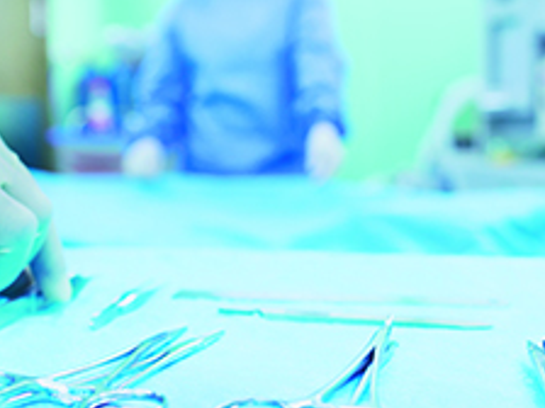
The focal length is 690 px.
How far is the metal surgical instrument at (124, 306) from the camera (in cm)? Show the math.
Edges: (89, 324), (159, 287)
Physical span ≈ 6.0 cm
Span in pixels = √((159 − 89)² + (324 − 287)²) = 79 px
Depth = focal length × physical span / span in pixels = 690 × 6.0 / 79 = 52.4 cm
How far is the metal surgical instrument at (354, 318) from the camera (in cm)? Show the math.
Edges: (218, 311), (491, 327)
Physical span ≈ 19.0 cm
Span in pixels = √((491 − 218)² + (327 − 311)²) = 273 px
Depth = focal length × physical span / span in pixels = 690 × 19.0 / 273 = 48.0 cm
